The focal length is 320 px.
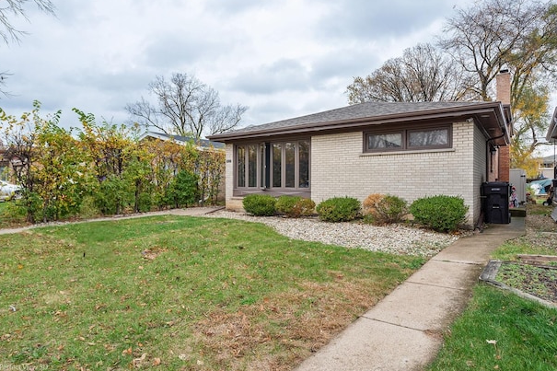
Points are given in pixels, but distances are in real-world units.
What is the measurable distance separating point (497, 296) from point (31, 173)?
987 cm

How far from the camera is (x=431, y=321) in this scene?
2.89m

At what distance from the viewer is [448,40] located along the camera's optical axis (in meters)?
23.4

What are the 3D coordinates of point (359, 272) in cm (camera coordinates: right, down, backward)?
(108, 117, -435)

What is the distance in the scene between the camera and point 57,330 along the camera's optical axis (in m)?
2.83

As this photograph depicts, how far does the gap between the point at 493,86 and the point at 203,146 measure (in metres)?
21.4

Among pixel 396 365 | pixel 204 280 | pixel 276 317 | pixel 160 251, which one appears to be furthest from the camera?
pixel 160 251

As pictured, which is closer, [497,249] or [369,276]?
[369,276]

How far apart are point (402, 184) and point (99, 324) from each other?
7793 millimetres

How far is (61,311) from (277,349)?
88.8 inches

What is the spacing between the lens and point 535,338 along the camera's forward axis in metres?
2.45

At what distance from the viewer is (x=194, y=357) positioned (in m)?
2.39

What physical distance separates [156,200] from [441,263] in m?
9.52

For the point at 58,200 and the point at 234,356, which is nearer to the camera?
the point at 234,356

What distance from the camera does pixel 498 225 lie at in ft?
29.0

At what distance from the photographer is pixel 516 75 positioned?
22182mm

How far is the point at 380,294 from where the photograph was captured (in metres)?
3.65

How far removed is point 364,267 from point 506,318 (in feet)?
6.37

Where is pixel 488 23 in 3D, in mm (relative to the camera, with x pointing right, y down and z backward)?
(13871, -10710, -21307)

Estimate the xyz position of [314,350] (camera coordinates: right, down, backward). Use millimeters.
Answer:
(276, 1265, -2502)

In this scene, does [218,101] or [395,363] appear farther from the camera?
[218,101]

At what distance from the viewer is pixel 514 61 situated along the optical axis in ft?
70.5

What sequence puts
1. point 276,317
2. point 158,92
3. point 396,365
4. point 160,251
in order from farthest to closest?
1. point 158,92
2. point 160,251
3. point 276,317
4. point 396,365
